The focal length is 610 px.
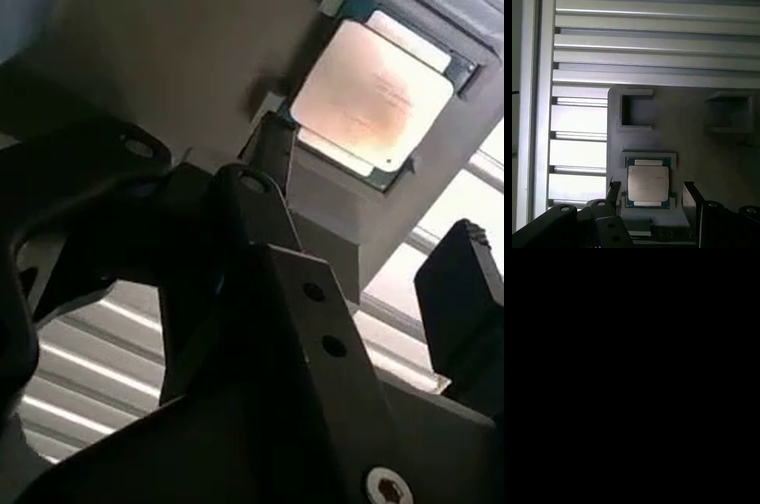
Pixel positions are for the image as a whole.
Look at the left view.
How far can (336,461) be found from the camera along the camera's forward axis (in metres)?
0.062

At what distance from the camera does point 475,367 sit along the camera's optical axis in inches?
4.64

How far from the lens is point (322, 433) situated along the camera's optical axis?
0.214ft

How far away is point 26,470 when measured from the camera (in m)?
0.067

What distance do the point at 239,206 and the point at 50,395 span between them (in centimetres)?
24.4

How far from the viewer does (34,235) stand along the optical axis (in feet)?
0.289

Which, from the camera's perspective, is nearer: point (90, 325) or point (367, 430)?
point (367, 430)

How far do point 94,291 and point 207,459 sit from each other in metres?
0.045

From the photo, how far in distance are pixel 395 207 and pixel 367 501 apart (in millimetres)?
175

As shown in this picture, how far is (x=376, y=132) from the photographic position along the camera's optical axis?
19.4 cm

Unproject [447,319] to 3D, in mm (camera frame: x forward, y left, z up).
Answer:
(135, -44, -15)

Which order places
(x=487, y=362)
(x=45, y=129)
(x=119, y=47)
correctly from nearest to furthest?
(x=487, y=362), (x=119, y=47), (x=45, y=129)

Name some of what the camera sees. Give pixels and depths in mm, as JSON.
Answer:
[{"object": "cpu", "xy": [373, 98], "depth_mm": 187}]

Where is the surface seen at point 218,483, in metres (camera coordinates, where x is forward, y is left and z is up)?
(0.068, 0.003, -0.025)

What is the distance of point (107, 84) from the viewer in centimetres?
21.3

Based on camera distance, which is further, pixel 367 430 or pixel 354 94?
pixel 354 94

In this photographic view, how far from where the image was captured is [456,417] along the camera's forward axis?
8.6cm

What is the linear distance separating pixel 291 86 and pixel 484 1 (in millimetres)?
67
